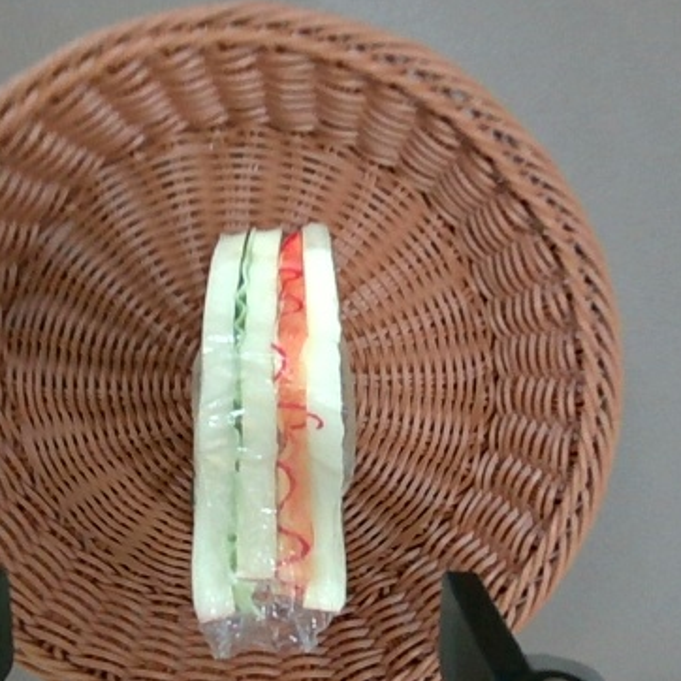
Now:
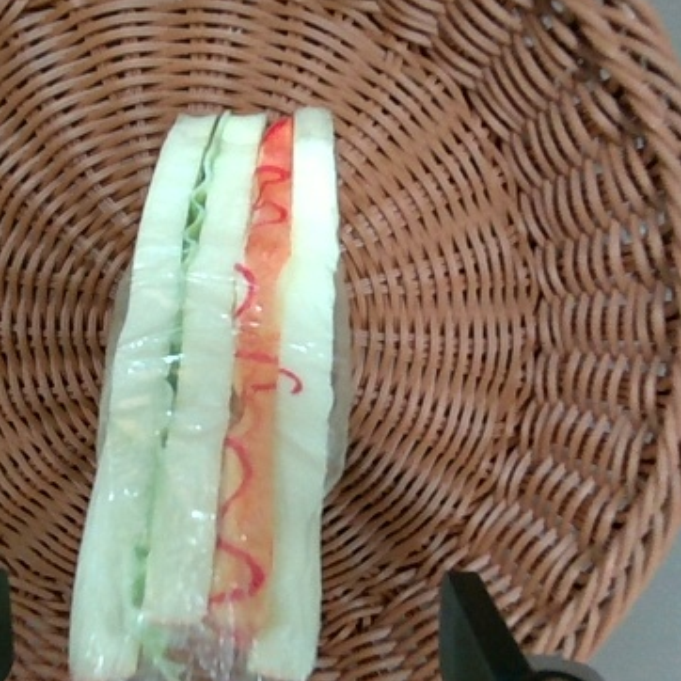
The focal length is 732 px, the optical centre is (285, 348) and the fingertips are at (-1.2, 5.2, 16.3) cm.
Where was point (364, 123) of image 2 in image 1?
[351, 225]
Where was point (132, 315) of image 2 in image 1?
[206, 384]
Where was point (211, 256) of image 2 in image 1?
[254, 340]
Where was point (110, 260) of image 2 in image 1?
[176, 338]
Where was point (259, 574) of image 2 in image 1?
[306, 545]
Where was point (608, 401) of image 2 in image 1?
[545, 412]
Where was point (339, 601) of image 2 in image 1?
[364, 576]
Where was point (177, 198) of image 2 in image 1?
[226, 298]
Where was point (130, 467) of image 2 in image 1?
[219, 485]
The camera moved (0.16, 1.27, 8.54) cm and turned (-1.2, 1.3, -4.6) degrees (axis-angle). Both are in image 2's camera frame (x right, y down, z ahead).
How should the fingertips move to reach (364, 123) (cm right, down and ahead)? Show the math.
In image 1: (351, 225)
Lens distortion: small
Without the rotation = (351, 225) rotated by (1.2, -1.3, 4.6) degrees = (345, 214)
Disparity in y = 214 - 123 = 91 px
Pixels from centre = 214 - 348 = -134 px
Depth = (focal length · move down - pixels from centre · move ahead) / disparity = (732 · 1.27 - (-134) · 8.54) / 91 = (929.64 - (-1144.36)) / 91 = 2074 / 91 = 22.8 cm
Right of the camera = (x - centre x) · depth / focal length = (364 - 285) · 22.8 / 732 = 2.5 cm
Down from the camera = (y - centre y) · depth / focal length = (123 - 348) · 22.8 / 732 = -7.0 cm
From the fingertips = (right, down, depth) - fingertips = (2.5, -7.0, 22.8) - (-1.2, 5.2, 16.3) = (3.7, -12.2, 6.5) cm
Between the fingers? no
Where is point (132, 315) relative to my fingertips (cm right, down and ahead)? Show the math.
In image 1: (206, 384)
Lens distortion: small
Without the rotation = (206, 384) rotated by (1.2, -1.3, 4.6) degrees = (187, 362)
Disparity in x = 187 - 132 = 55 px
Pixels from centre = 187 - 285 = -98 px
Depth = (focal length · move right - pixels from centre · move ahead) / disparity = (732 · 0.16 - (-98) · 8.54) / 55 = (117.12 - (-836.92)) / 55 = 954.04 / 55 = 17.3 cm
Right of the camera = (x - centre x) · depth / focal length = (132 - 285) · 17.3 / 732 = -3.6 cm
Down from the camera = (y - centre y) · depth / focal length = (315 - 348) · 17.3 / 732 = -0.8 cm
From the fingertips = (right, down, depth) - fingertips = (-3.6, -0.8, 17.3) - (-1.2, 5.2, 16.3) = (-2.4, -6.0, 1.0) cm
Between the fingers? no
